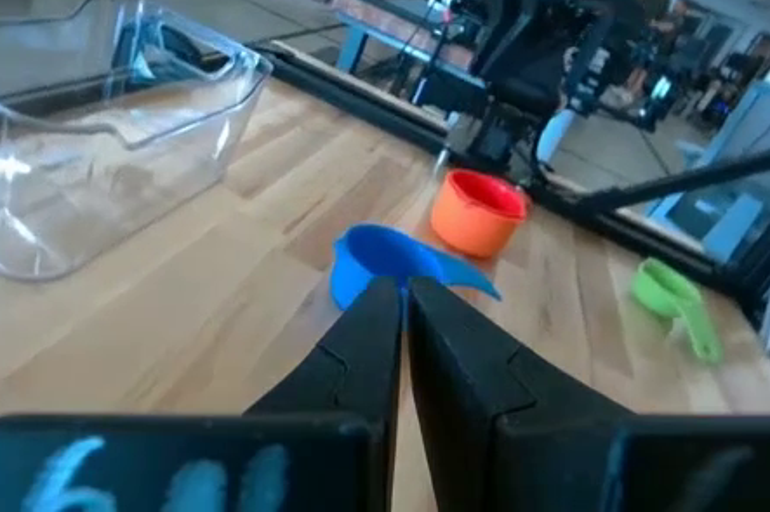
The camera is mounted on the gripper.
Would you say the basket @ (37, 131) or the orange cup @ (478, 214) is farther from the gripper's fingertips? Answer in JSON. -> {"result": "orange cup"}
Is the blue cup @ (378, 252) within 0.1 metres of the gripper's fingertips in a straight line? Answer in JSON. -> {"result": false}
